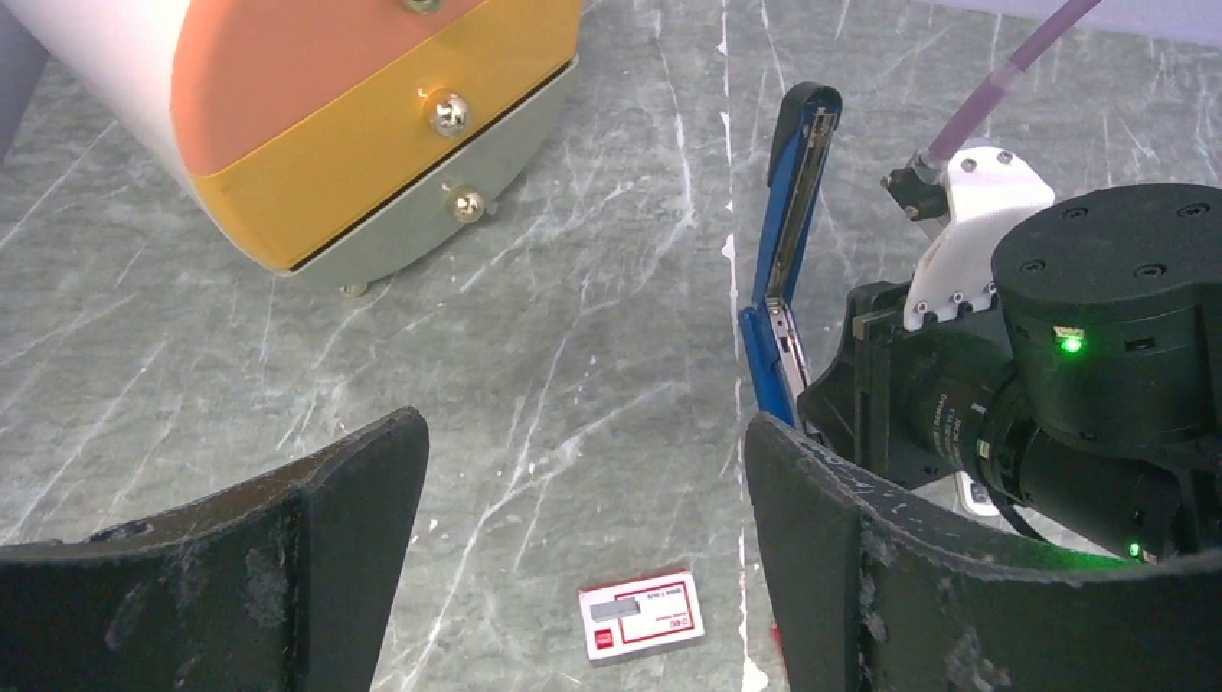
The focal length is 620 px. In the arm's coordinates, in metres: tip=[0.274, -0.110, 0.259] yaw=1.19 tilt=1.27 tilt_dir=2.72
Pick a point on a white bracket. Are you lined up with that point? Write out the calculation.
White bracket: pixel (999, 191)
Going straight down, the gripper lands at: (537, 528)
Error right in the picture ≈ 0.165 m
Error up in the picture ≈ 0.111 m
Picture right, in the arm's axes = (cos(yaw), sin(yaw)) = (cos(1.19), sin(1.19)) = (0.372, 0.928)
Picture up, in the arm's axes = (-sin(yaw), cos(yaw)) = (-0.928, 0.372)
Move = error right × picture right + error up × picture up = 0.165 × (0.372, 0.928) + 0.111 × (-0.928, 0.372) = (-0.042, 0.194) m
New position = tip + move = (0.274, -0.110) + (-0.042, 0.194) = (0.232, 0.084) m
Length of the move = √((-0.042)² + 0.194²) = 0.198 m
Lined up (within 0.02 m)? 0.198 ≥ 0.02, so no
